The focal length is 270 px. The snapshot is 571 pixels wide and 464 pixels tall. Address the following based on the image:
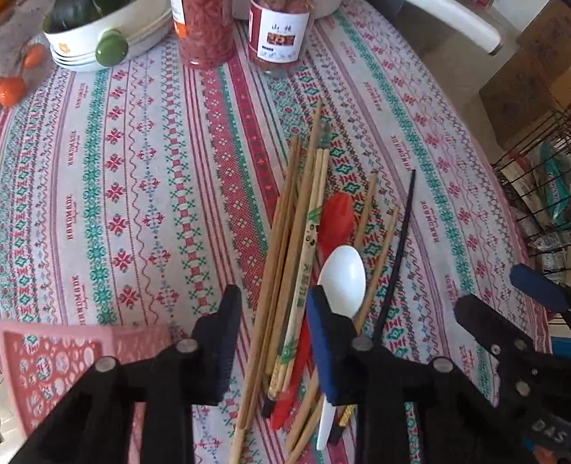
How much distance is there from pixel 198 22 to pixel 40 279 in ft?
0.863

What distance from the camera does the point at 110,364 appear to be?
0.065 meters

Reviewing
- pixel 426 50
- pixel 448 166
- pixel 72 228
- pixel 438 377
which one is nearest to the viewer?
pixel 438 377

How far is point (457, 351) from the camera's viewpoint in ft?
0.648

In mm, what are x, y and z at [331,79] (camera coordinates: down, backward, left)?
(-160, -254, -51)

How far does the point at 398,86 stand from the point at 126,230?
31.8 centimetres

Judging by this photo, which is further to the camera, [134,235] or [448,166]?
[448,166]

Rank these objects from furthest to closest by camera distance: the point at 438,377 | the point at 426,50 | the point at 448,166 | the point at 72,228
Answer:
the point at 426,50 > the point at 448,166 > the point at 72,228 > the point at 438,377

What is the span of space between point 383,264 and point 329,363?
0.143 metres

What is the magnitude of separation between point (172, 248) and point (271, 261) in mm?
74

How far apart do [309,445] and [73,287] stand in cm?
22.6

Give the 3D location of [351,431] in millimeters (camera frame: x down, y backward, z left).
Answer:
(160, -172, -55)

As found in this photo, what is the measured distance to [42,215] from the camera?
0.174 metres

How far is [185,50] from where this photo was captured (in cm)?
21.0

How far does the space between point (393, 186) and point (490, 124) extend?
3.061 ft

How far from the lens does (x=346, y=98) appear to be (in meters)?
0.249

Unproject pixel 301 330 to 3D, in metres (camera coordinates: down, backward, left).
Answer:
(0.069, -0.184, -0.012)

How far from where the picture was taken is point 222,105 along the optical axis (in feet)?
0.742

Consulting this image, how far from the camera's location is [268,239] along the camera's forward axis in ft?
0.667

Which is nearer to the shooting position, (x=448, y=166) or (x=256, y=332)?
(x=256, y=332)

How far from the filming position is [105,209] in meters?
0.187

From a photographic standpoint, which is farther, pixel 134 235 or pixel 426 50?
pixel 426 50

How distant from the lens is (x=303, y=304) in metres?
0.186
